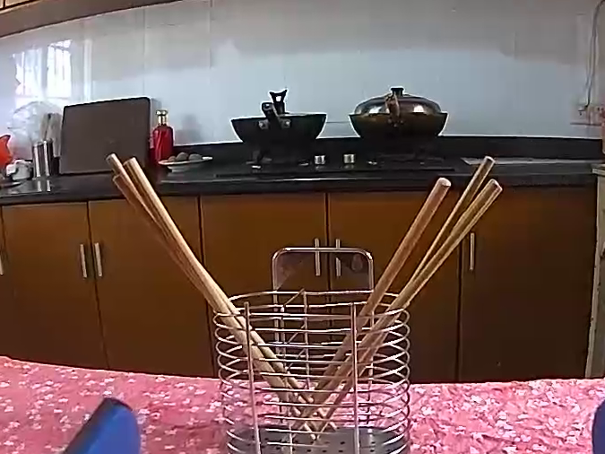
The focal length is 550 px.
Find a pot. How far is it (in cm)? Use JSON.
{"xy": [396, 117], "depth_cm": 164.2}
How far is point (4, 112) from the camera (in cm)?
203.2
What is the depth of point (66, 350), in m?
1.632
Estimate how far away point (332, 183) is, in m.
1.499
